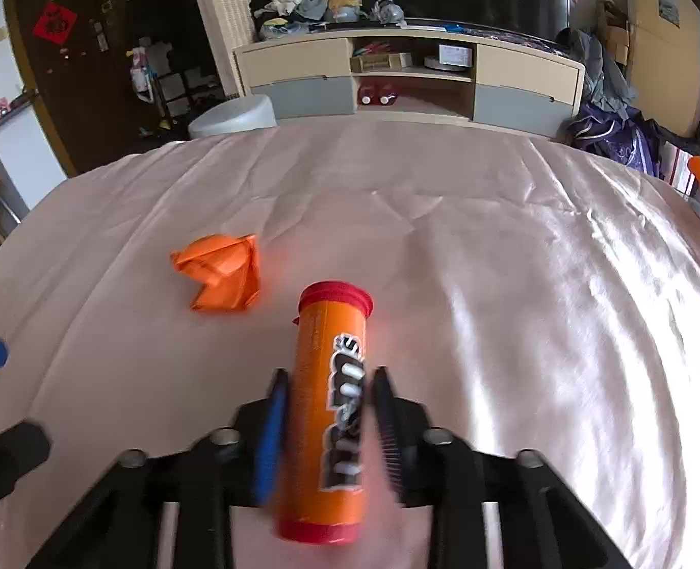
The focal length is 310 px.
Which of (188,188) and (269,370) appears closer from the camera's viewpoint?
(269,370)

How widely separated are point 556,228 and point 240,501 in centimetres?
23.5

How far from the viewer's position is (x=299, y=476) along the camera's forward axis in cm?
8.1

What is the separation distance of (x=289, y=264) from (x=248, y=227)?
0.171ft

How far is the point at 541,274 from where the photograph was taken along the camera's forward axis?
0.16 metres

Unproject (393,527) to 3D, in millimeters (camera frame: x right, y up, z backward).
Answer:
(18, -87, -87)

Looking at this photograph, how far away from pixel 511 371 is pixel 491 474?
0.07 metres

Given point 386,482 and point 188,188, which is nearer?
point 386,482

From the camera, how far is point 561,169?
245mm

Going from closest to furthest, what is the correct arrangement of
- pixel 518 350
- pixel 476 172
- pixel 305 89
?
pixel 518 350, pixel 476 172, pixel 305 89

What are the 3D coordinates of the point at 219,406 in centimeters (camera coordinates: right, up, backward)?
(-5.7, -5.4, -12.3)

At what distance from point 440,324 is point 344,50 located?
1310 mm

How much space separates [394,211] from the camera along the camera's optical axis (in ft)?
0.67

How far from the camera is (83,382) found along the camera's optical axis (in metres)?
0.13

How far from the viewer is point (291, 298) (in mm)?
161

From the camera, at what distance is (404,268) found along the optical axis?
6.67 inches

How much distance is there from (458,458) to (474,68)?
1362mm

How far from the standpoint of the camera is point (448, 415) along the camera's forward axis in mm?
115

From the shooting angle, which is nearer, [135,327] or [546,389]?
[546,389]

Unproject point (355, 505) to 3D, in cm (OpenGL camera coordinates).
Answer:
(0.3, -6.6, -7.8)

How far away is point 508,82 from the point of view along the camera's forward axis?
3.117 feet

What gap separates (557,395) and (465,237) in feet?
0.35

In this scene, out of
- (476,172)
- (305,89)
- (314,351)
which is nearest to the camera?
(314,351)
